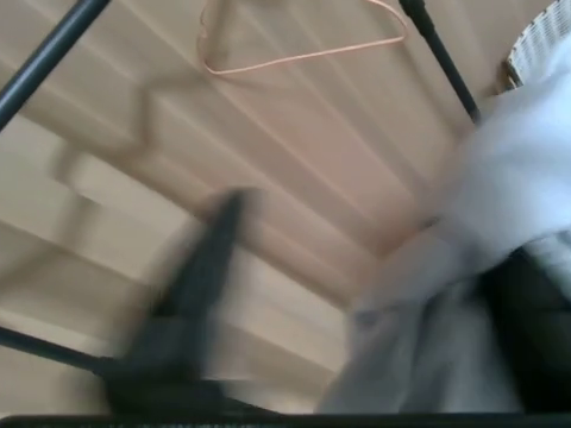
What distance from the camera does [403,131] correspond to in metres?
0.896

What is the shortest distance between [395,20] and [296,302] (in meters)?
0.649

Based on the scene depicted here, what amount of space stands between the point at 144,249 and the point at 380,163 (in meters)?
0.529

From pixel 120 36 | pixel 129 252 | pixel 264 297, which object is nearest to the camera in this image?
pixel 120 36

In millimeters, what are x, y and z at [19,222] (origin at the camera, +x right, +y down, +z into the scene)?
(-398, 13, 616)

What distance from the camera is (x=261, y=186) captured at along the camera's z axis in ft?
2.421

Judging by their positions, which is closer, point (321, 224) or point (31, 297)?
point (31, 297)

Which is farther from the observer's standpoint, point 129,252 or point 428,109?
point 428,109

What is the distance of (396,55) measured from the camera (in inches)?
32.15

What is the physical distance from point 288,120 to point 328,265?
1.195 ft

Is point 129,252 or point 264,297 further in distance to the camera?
point 264,297

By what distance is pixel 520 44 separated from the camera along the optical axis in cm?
83.2

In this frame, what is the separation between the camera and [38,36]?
533mm

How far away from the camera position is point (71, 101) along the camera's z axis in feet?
1.901

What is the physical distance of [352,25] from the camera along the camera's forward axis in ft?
2.482

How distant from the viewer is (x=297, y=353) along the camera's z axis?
1.031 m

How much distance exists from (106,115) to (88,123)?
2.7 cm

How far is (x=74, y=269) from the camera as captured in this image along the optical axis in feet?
2.212

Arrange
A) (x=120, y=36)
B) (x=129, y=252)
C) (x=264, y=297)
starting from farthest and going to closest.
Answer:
1. (x=264, y=297)
2. (x=129, y=252)
3. (x=120, y=36)

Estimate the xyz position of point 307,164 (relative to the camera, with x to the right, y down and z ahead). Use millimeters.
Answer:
(48, -106, 824)

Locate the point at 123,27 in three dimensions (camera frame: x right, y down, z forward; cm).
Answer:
(-23.4, -27.1, 58.1)

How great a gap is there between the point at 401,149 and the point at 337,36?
0.306 metres

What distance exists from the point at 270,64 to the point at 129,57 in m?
0.236
